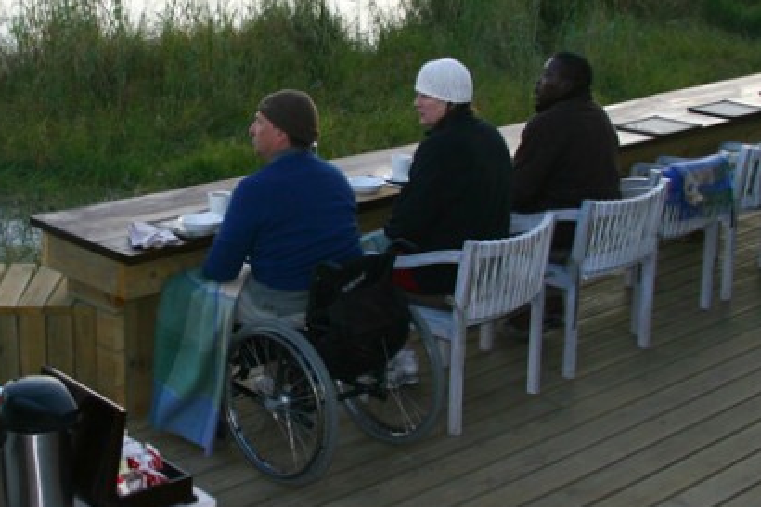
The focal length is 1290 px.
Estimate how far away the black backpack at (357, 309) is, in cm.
350.4
